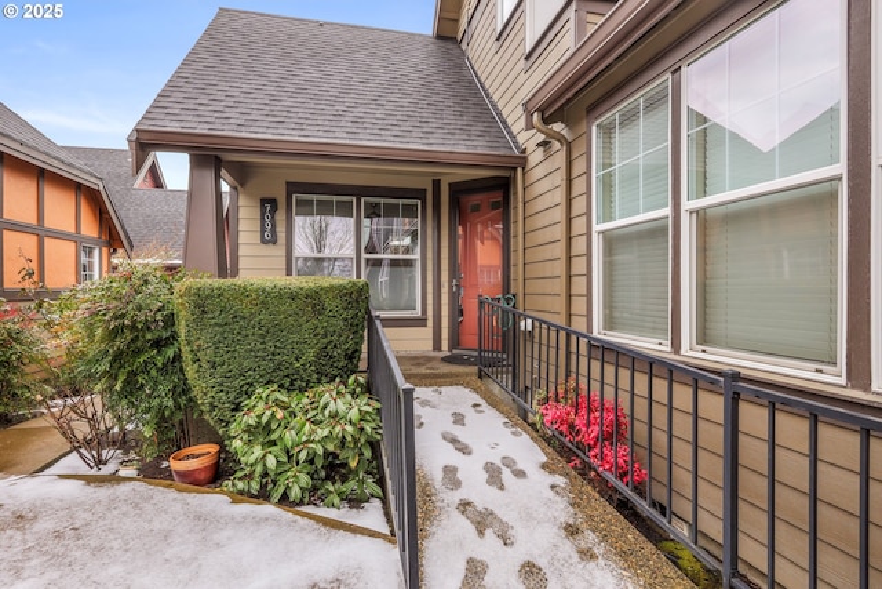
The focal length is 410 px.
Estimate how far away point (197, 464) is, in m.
2.631
